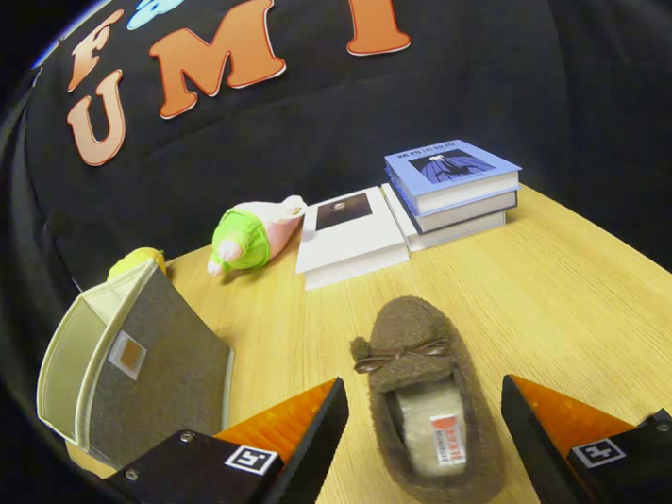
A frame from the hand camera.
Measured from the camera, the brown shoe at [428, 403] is 17.8 centimeters away.
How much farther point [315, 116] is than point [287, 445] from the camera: 62.3 centimeters.
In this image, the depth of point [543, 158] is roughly 69.1 centimeters.
